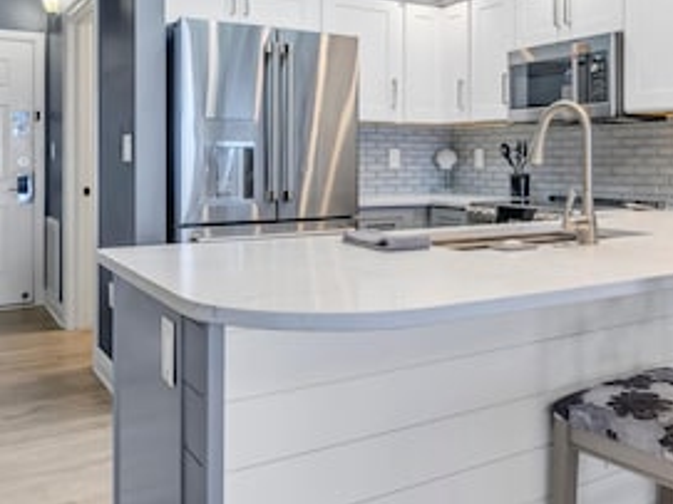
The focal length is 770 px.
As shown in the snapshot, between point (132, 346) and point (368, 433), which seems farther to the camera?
point (132, 346)

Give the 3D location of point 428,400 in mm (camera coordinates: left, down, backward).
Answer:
(-199, 300, -1622)

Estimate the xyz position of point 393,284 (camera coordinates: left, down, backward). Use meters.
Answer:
(-0.11, 0.05, -1.37)

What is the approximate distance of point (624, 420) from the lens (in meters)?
1.57

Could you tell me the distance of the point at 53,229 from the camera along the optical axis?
5.94 m

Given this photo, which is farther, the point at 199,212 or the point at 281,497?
the point at 199,212

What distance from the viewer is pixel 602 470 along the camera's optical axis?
1.89 m

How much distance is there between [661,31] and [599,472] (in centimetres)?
215

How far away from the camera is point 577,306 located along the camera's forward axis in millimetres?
1789

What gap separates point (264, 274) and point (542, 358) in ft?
2.26

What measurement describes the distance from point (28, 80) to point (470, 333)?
5276 millimetres

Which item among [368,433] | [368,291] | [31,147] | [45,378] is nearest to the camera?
[368,291]

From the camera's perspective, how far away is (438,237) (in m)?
2.12

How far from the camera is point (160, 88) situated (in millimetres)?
3457

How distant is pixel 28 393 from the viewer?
13.4 feet

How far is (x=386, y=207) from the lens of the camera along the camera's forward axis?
4.76m

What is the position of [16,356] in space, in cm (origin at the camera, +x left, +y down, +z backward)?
(181, 56, -482)

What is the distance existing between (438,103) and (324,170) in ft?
4.50

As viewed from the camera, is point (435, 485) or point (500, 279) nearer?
point (500, 279)

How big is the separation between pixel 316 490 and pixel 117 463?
736mm

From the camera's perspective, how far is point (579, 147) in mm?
4287

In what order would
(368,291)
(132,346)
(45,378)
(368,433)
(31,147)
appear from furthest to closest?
1. (31,147)
2. (45,378)
3. (132,346)
4. (368,433)
5. (368,291)

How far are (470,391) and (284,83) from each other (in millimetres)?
2264
